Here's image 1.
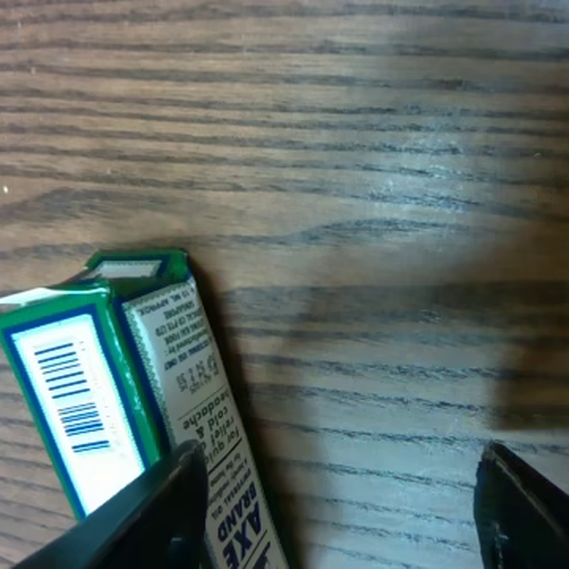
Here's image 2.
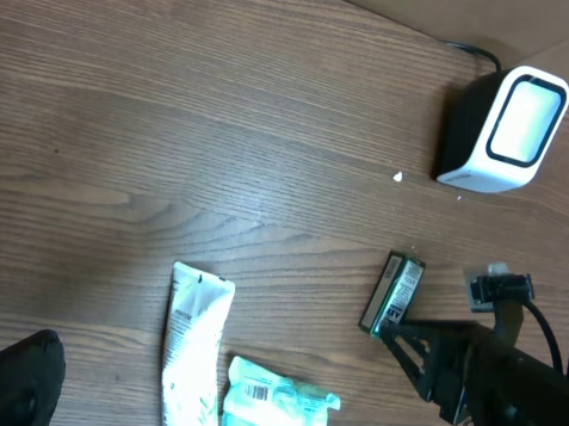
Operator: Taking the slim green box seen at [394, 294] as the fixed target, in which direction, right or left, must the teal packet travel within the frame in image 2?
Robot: right
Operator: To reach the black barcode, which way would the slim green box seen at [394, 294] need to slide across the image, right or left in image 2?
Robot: left
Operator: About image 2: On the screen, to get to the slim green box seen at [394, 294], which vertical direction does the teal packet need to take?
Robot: up
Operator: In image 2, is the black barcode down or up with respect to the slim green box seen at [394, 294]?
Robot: down
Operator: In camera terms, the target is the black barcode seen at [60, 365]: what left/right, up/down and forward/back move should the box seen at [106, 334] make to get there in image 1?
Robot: left 1.1 cm, then down 0.6 cm, then forward 0.4 cm
